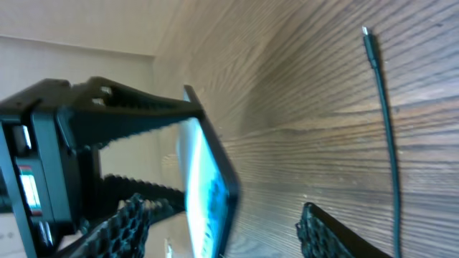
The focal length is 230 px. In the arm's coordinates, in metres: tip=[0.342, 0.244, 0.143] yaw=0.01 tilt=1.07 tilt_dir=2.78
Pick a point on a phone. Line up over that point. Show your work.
Phone: pixel (209, 175)
Going straight down, the gripper lands at: (231, 211)
Offset right in the picture ≈ -0.028 m
Offset up in the picture ≈ 0.007 m
Picture right, in the arm's axes = (cos(yaw), sin(yaw)) = (cos(0.01), sin(0.01)) = (1.000, 0.010)
Picture up, in the arm's axes = (-sin(yaw), cos(yaw)) = (-0.010, 1.000)
Move = offset right × picture right + offset up × picture up = -0.028 × (1.000, 0.010) + 0.007 × (-0.010, 1.000) = (-0.028, 0.007) m
Goal = tip + move = (0.342, 0.244) + (-0.028, 0.007) = (0.314, 0.251) m
Length of the move = √((-0.028)² + 0.007²) = 0.029 m
Lined up before the move (within 0.02 m)? 0.029 ≥ 0.02, so no
